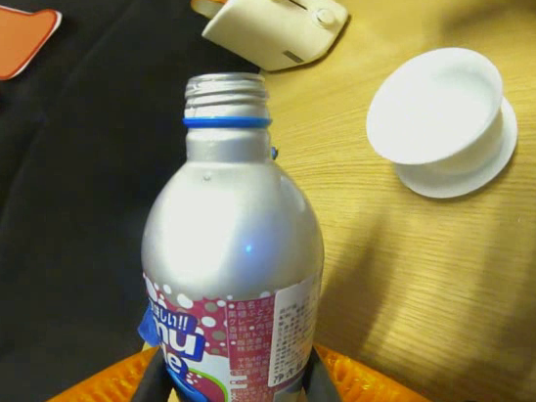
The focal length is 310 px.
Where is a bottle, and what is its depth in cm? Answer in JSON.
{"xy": [231, 237], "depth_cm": 8.1}
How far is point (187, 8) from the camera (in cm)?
40.4
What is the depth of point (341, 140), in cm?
24.8
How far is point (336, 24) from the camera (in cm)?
28.7
